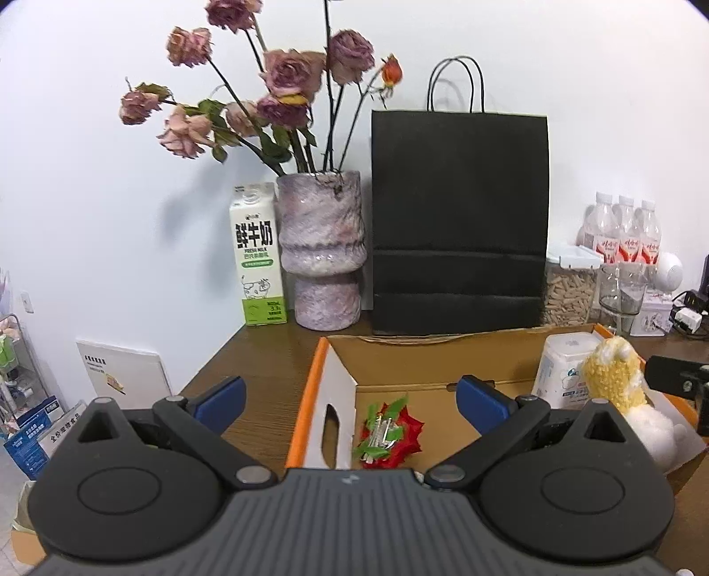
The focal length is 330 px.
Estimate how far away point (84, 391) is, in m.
0.938
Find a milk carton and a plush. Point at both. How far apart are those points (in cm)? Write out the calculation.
Milk carton: pixel (252, 212), depth ≈ 49.2 cm
Plush: pixel (611, 371), depth ≈ 20.6 cm
Gap across the image ≈ 41.7 cm
Depth gap = 49.2 - 20.6 = 28.6 cm
Total distance = sqrt(gap across the image^2 + depth gap^2) = sqrt(41.7^2 + 28.6^2) = 50.6 cm
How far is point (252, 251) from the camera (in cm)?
51.2
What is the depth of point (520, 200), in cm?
40.4
